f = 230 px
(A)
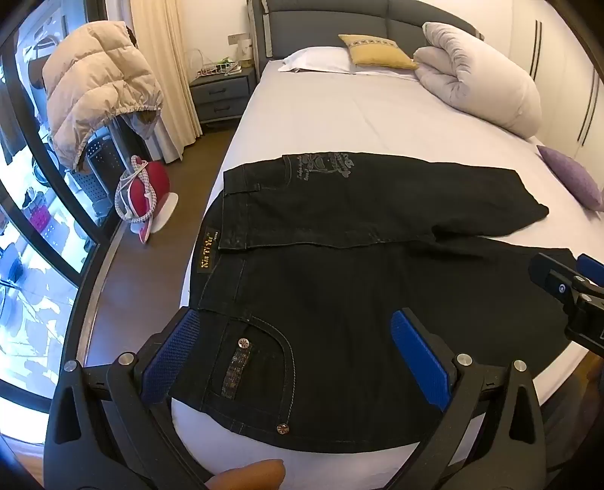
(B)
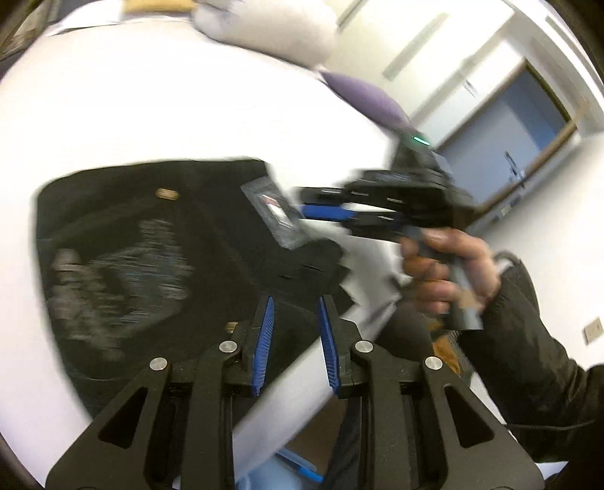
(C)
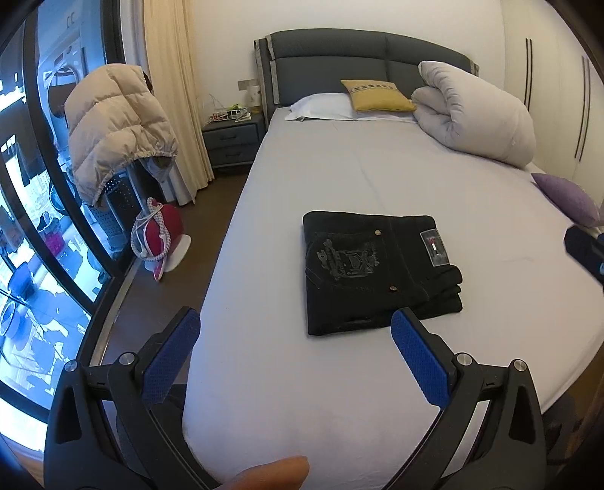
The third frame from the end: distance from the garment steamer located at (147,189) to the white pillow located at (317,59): 1359 millimeters
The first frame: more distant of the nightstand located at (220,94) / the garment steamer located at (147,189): the nightstand
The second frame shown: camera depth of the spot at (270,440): 173 millimeters
